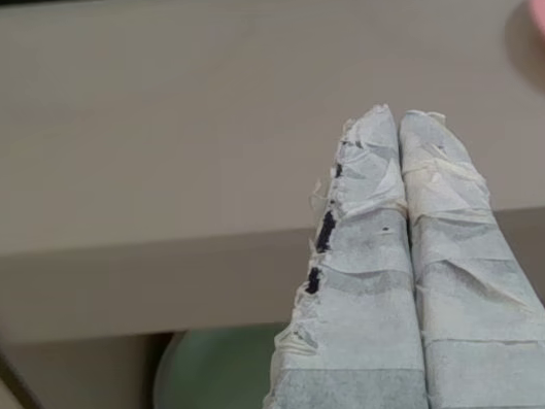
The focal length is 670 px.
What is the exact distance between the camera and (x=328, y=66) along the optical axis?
1.524 ft

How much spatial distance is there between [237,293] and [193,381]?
40.5cm

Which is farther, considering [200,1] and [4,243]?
[200,1]

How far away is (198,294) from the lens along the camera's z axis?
40.4 centimetres

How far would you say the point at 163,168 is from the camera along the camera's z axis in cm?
41.3

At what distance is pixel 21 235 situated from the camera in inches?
15.43

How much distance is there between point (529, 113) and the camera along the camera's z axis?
40.4 cm

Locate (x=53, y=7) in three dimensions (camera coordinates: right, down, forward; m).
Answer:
(-0.178, -0.162, 0.564)

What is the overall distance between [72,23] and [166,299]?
259 millimetres

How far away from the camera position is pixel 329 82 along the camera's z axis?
1.480ft

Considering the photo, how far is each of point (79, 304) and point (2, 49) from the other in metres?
0.23

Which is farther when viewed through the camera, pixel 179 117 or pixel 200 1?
pixel 200 1

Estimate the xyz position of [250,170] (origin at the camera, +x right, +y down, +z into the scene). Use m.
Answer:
(-0.011, -0.020, 0.401)

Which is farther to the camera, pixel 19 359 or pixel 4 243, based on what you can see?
pixel 19 359

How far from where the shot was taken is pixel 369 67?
45.7 cm

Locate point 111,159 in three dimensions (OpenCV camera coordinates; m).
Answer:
(-0.098, -0.028, 0.426)

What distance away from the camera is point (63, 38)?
1.740 ft

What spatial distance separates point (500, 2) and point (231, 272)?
301 millimetres

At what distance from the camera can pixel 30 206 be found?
40.8 centimetres

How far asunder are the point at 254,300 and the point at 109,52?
227 mm

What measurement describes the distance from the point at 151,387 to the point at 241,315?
0.41 metres
